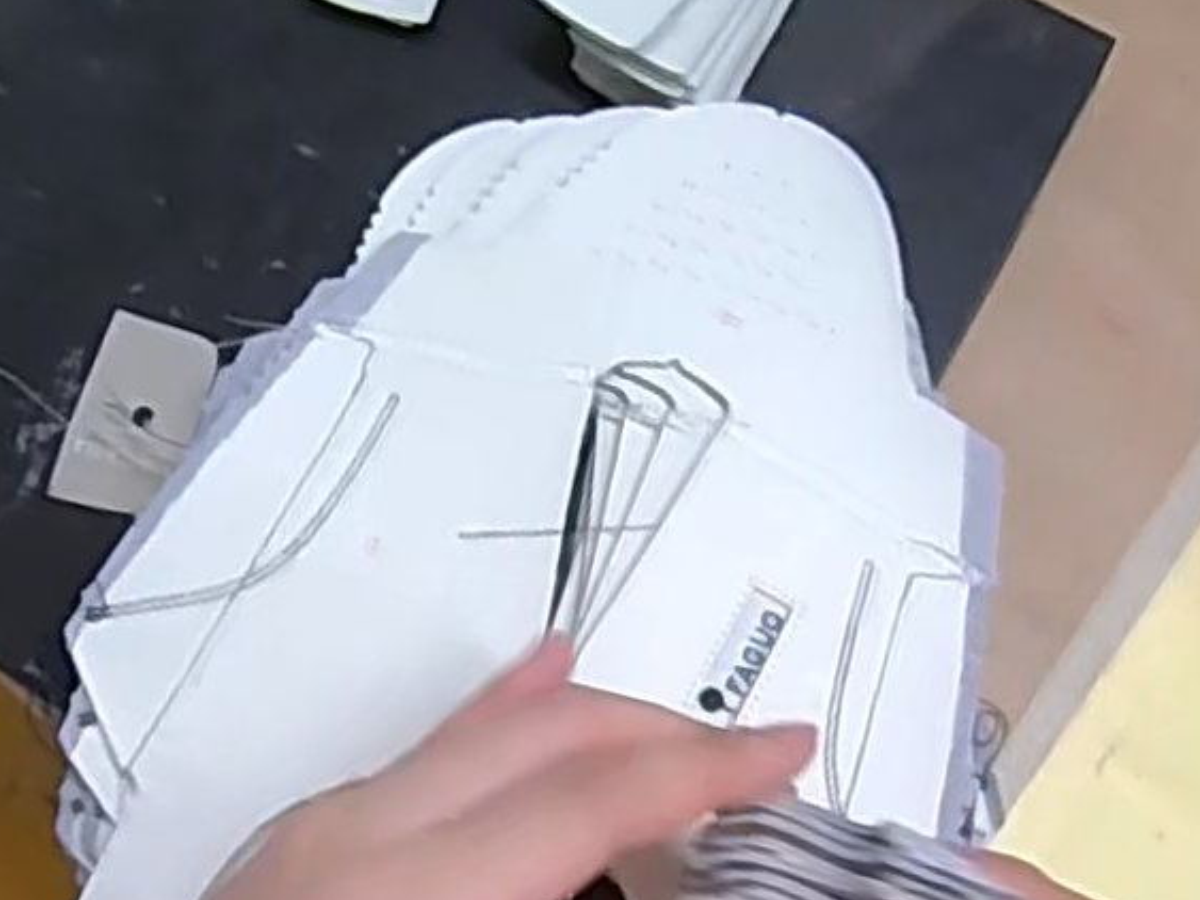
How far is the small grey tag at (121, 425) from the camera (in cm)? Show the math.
Edges: (168, 324), (100, 511)
Physical size ≈ 5.3 cm
Apparent size = sqrt((168 - 100)^2 + (511 - 324)^2) = 199 px
Focal length ≈ 1420 px
Depth = focal length * physical size / apparent size = 1420 * 5.3 / 199 = 37.8 cm
